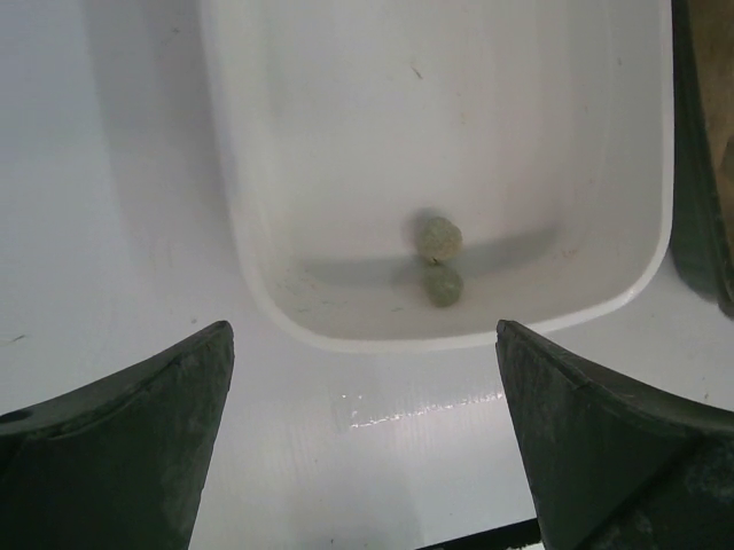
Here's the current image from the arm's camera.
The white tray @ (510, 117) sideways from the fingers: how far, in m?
0.111 right
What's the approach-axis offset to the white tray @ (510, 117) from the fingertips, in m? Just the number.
0.229
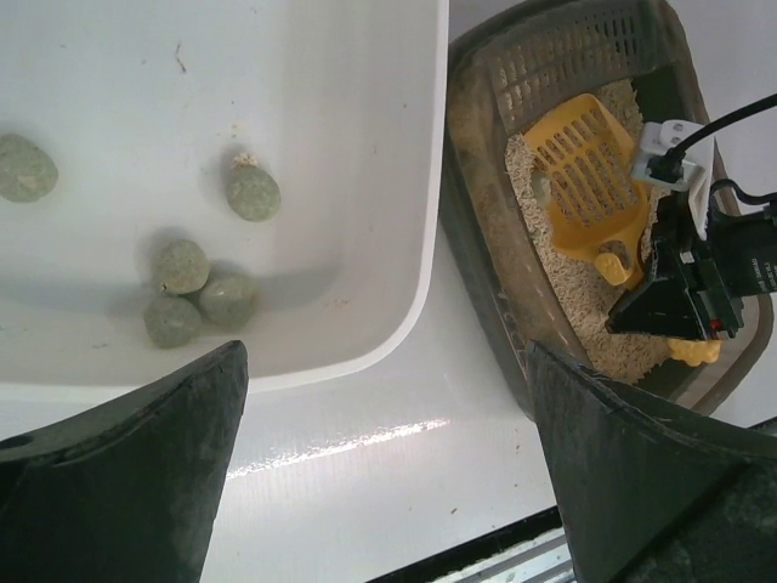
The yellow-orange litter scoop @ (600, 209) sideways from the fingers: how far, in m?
0.175 right
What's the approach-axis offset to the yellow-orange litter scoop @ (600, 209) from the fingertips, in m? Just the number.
0.218
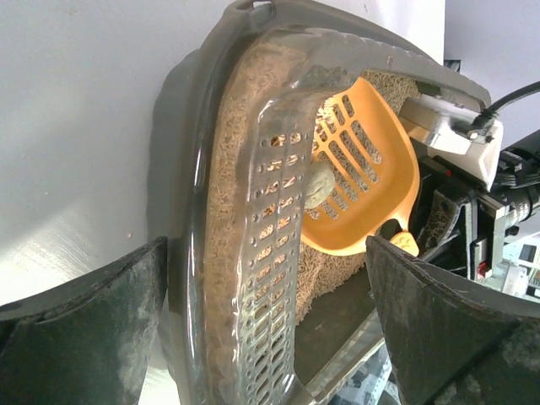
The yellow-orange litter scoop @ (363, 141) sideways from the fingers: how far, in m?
0.068 right
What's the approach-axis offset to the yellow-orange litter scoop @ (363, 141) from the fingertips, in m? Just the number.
0.103
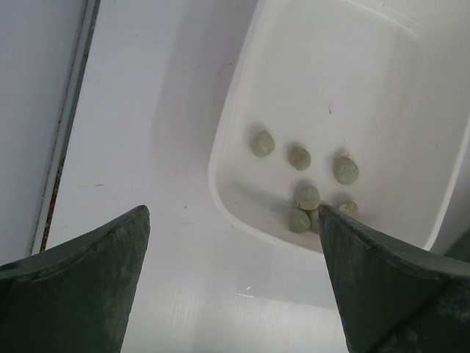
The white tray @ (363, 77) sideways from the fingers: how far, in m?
0.180 right
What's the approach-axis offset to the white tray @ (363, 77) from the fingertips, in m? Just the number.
0.278
